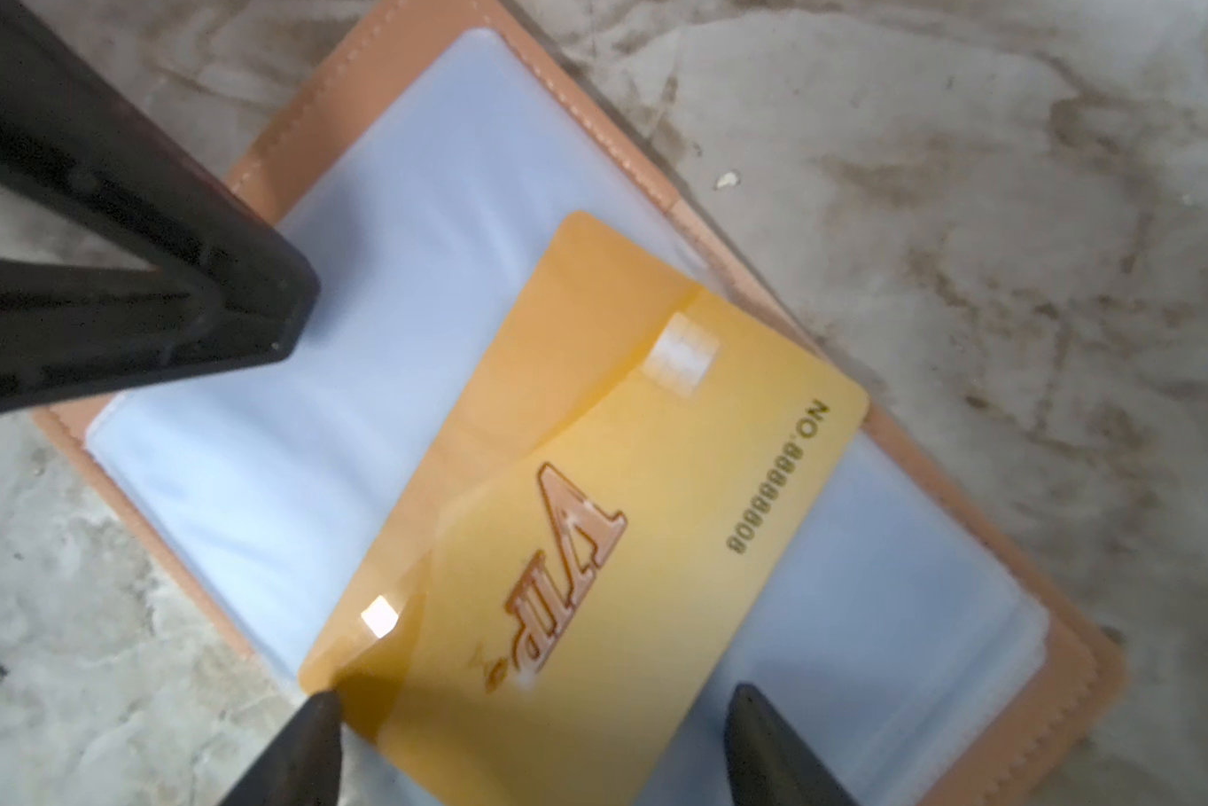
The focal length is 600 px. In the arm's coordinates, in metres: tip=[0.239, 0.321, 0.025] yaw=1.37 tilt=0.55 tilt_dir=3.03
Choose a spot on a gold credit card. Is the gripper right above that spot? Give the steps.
Gold credit card: pixel (643, 439)
Going straight down, the gripper lands at: (538, 722)
Error right in the picture ≈ 0.017 m
Error up in the picture ≈ 0.042 m
Picture right, in the arm's axes = (cos(yaw), sin(yaw)) = (cos(1.37), sin(1.37)) = (0.199, 0.980)
Picture up, in the arm's axes = (-sin(yaw), cos(yaw)) = (-0.980, 0.199)
Move = error right * picture right + error up * picture up = 0.017 * (0.199, 0.980) + 0.042 * (-0.980, 0.199) = (-0.038, 0.025) m
Goal = tip + move = (0.239, 0.321) + (-0.038, 0.025) = (0.201, 0.346) m
Length of the move = sqrt((-0.038)^2 + 0.025^2) = 0.045 m
Lined up (within 0.02 m)? 0.045 >= 0.02, so no
